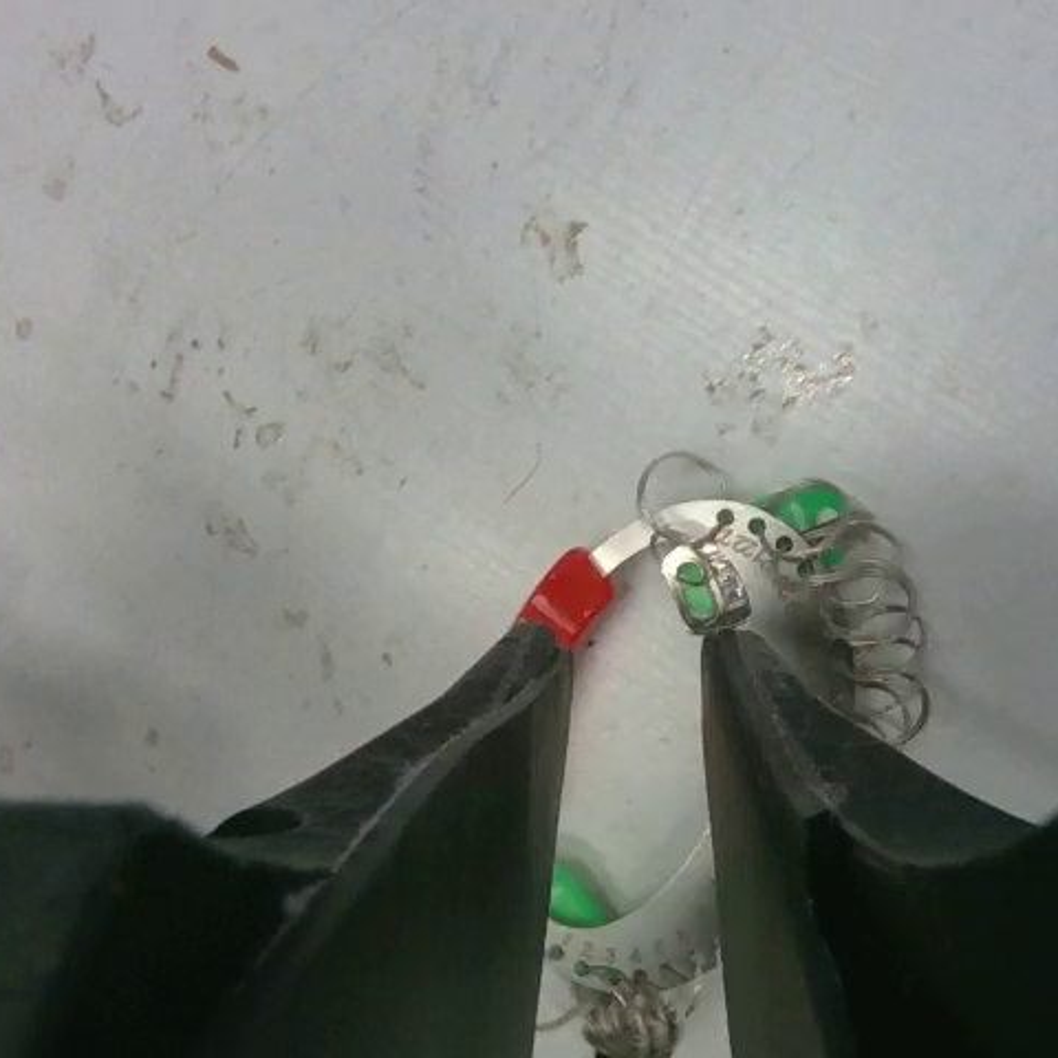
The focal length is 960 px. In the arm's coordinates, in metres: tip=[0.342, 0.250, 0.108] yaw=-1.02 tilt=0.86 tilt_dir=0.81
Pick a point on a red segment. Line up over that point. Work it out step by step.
Red segment: at (571, 596)
Spot straight below the gripper: (749, 579)
Gap right in the picture: about -0.046 m
Gap up in the picture: about -0.004 m
Picture right, in the arm's axes = (cos(yaw), sin(yaw)) = (cos(-1.02), sin(-1.02)) = (0.523, -0.852)
Picture up, in the arm's axes = (-sin(yaw), cos(yaw)) = (0.852, 0.523)
Move = gap right * picture right + gap up * picture up = -0.046 * (0.523, -0.852) + (-0.004) * (0.852, 0.523) = (-0.027, 0.037) m
New position = tip + move = (0.342, 0.250) + (-0.027, 0.037) = (0.315, 0.287) m
Length of the move = sqrt((-0.027)^2 + 0.037^2) = 0.046 m
Lined up before the move (within 0.02 m)? 0.046 >= 0.02, so no
